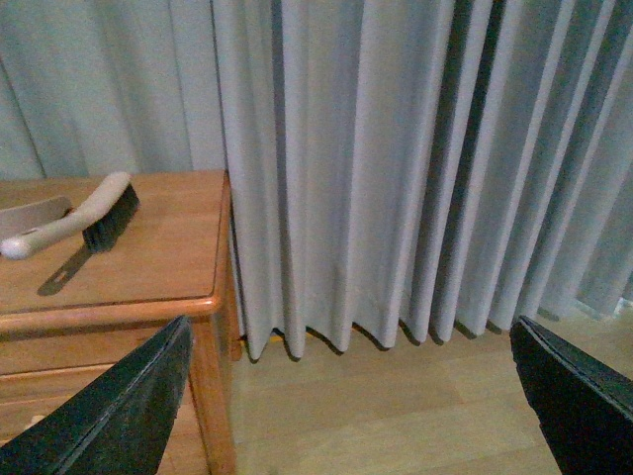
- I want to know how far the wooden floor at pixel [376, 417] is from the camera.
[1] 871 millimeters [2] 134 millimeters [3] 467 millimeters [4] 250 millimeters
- [1] 871 millimeters
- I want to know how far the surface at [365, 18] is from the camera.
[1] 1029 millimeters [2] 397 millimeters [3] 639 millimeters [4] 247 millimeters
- [3] 639 millimeters
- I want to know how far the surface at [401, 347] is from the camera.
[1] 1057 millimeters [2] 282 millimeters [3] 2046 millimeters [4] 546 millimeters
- [1] 1057 millimeters
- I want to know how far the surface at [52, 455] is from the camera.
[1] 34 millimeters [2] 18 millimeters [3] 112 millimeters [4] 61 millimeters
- [4] 61 millimeters
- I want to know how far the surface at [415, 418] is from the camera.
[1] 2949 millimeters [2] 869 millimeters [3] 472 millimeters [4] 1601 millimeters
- [2] 869 millimeters
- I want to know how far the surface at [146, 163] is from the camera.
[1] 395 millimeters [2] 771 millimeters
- [2] 771 millimeters
